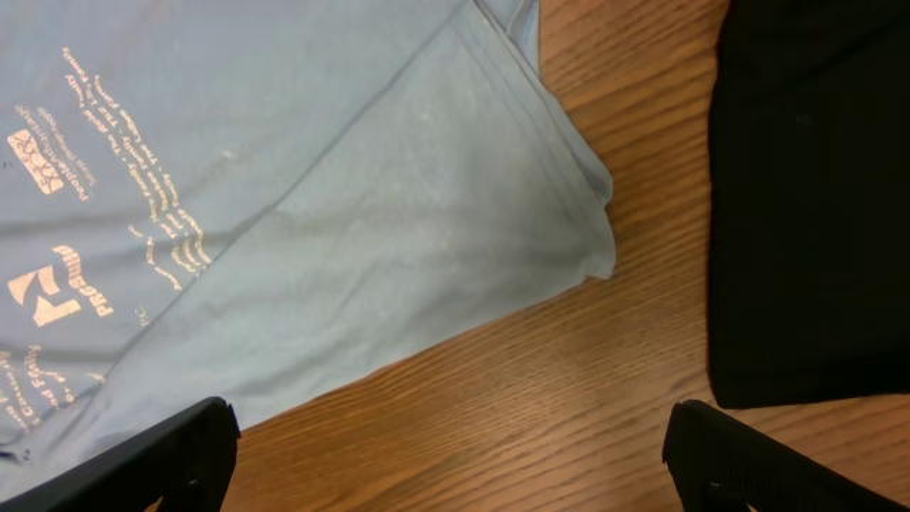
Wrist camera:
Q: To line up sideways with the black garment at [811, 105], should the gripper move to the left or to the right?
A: right
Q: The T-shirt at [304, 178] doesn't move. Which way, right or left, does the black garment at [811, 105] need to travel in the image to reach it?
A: left
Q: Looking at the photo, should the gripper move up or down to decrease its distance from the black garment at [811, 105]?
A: up
